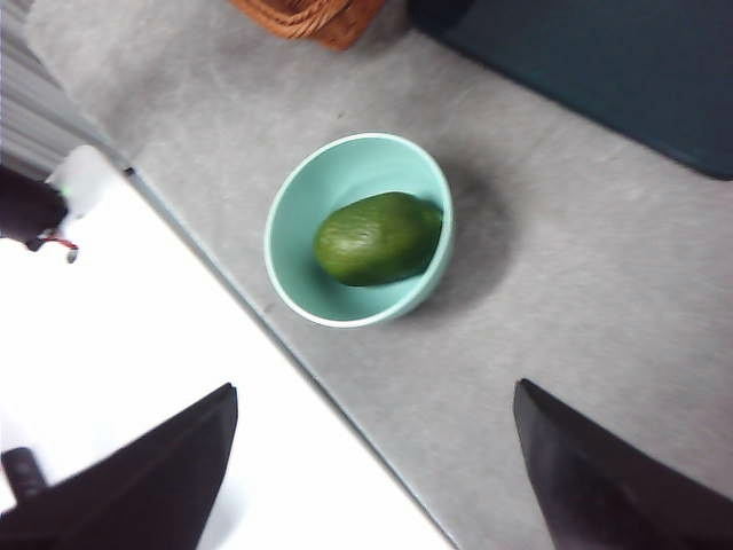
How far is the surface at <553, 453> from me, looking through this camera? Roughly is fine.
Approximately 10 centimeters.
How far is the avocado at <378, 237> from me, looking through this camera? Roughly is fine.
Approximately 30 centimeters.
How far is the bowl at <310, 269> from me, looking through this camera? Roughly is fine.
Approximately 34 centimeters.
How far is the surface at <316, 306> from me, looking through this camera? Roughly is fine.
Approximately 32 centimeters.
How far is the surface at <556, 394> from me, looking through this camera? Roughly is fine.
Approximately 29 centimeters.
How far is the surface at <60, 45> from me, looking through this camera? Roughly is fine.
Approximately 59 centimeters.
